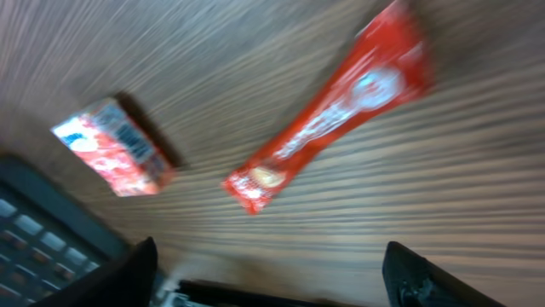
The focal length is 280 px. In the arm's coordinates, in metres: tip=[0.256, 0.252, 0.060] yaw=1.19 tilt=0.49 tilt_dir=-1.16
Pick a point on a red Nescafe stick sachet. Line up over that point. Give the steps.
Red Nescafe stick sachet: at (336, 106)
Going straight down, the gripper lands at: (313, 147)
Gap right in the image ≈ 0.007 m
Gap up in the image ≈ 0.026 m
Image right, in the arm's axes = (cos(yaw), sin(yaw)) = (cos(1.19), sin(1.19)) = (0.372, 0.928)
Image up, in the arm's axes = (-sin(yaw), cos(yaw)) = (-0.928, 0.372)
Move = gap right · image right + gap up · image up = 0.007 · (0.372, 0.928) + 0.026 · (-0.928, 0.372) = (-0.022, 0.016) m
Target = tip + move = (0.256, 0.252) + (-0.022, 0.016) = (0.234, 0.268) m
Distance to move = √((-0.022)² + 0.016²) = 0.027 m
Lined up before moving (within 0.02 m)? 0.027 ≥ 0.02, so no
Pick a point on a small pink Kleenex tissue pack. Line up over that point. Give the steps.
Small pink Kleenex tissue pack: at (115, 145)
Going straight down, the gripper lands at: (313, 147)
Gap right in the image ≈ -0.127 m
Gap up in the image ≈ -0.033 m
Image right, in the arm's axes = (cos(yaw), sin(yaw)) = (cos(1.19), sin(1.19)) = (0.372, 0.928)
Image up, in the arm's axes = (-sin(yaw), cos(yaw)) = (-0.928, 0.372)
Move = gap right · image right + gap up · image up = -0.127 · (0.372, 0.928) + (-0.033) · (-0.928, 0.372) = (-0.017, -0.130) m
Target = tip + move = (0.256, 0.252) + (-0.017, -0.130) = (0.239, 0.122) m
Distance to move = √((-0.017)² + (-0.130)²) = 0.131 m
Lined up before moving (within 0.02 m)? 0.131 ≥ 0.02, so no
